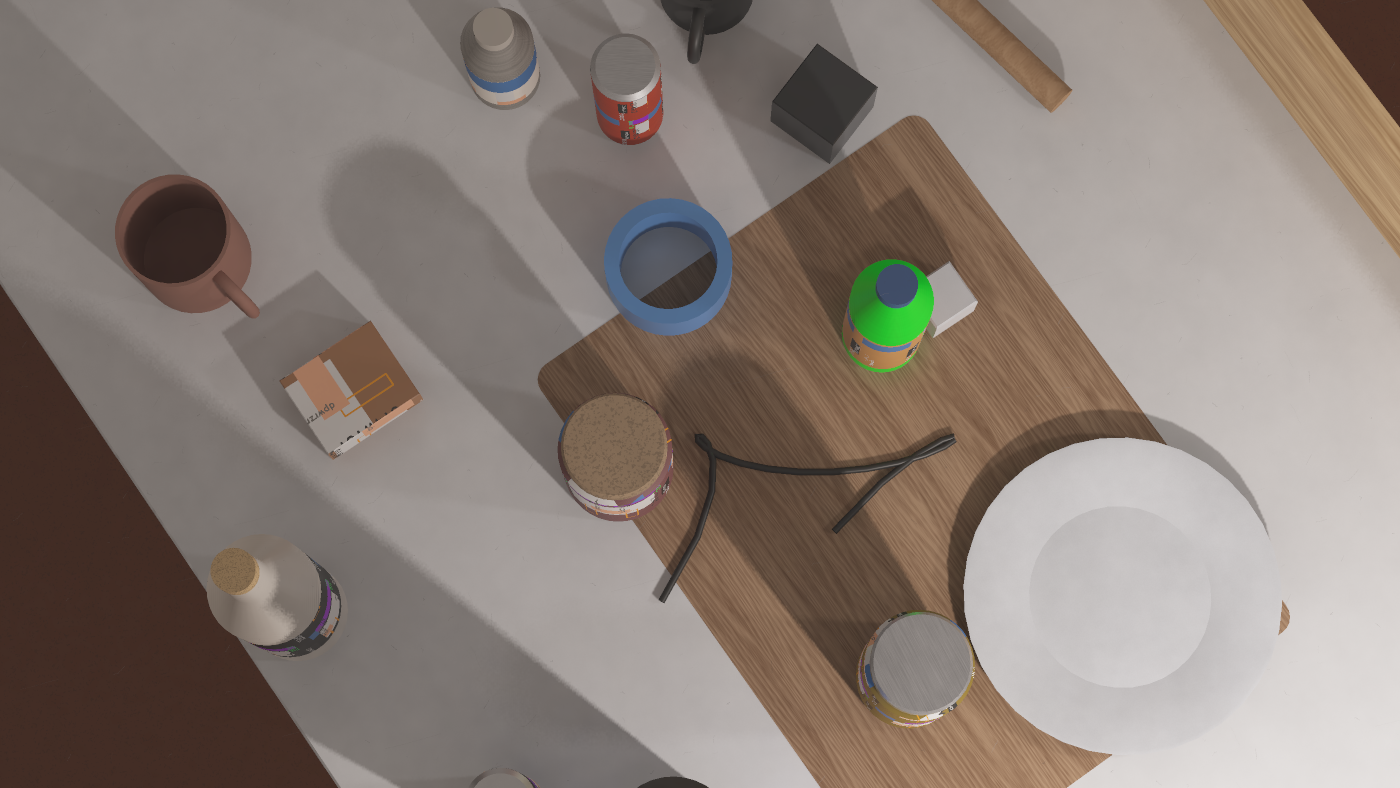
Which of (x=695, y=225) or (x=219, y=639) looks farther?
(x=219, y=639)

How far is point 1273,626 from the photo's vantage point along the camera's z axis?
6.926ft

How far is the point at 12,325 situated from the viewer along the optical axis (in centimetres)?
304.9

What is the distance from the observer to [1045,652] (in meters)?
2.12

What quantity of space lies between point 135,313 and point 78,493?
2.934 feet

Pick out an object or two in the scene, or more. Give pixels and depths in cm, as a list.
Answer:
- jar (915, 669): 198.0 cm
- mug (704, 19): 217.0 cm

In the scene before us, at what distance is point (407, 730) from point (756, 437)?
1.152 ft

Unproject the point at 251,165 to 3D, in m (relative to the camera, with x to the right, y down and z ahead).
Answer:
(-0.356, -0.181, 2.192)

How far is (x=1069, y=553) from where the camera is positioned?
2.13 meters

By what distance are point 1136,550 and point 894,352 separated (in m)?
0.25

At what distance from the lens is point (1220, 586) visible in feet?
6.98

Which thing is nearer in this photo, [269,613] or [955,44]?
[269,613]

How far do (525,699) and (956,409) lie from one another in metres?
0.40

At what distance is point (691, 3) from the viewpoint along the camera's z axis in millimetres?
2135

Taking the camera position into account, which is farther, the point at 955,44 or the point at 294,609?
the point at 955,44

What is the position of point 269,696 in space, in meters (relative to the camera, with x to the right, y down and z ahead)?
(-0.464, 0.326, 2.980)

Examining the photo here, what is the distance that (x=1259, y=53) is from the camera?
2.17 meters

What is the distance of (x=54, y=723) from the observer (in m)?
2.98
